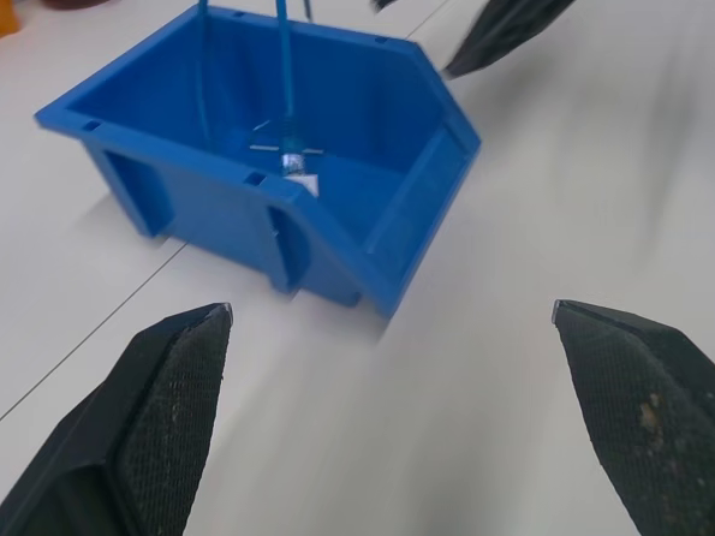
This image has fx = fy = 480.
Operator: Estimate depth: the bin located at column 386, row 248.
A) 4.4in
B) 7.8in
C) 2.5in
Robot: B
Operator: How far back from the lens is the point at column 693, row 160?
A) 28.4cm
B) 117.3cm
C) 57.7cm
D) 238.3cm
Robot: A
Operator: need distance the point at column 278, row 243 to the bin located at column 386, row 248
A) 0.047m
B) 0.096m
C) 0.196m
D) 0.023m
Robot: A
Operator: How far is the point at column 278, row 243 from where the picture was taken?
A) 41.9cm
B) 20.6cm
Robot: B
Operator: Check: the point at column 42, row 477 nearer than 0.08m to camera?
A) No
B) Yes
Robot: B
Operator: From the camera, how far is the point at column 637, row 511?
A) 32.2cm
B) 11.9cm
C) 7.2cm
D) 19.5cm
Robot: C
